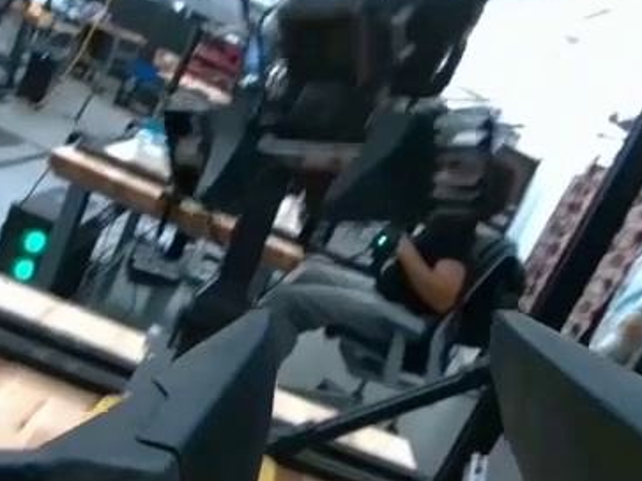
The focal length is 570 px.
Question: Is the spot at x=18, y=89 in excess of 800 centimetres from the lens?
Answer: No

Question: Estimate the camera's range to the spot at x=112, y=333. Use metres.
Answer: Approx. 0.816 metres

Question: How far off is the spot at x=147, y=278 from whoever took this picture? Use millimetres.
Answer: Approx. 2792 millimetres

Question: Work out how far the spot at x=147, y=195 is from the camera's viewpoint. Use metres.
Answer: Approx. 1.687 metres

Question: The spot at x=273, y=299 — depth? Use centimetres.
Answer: Approx. 232.4 centimetres

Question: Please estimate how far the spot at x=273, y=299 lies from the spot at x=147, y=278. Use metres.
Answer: Approx. 0.798 metres

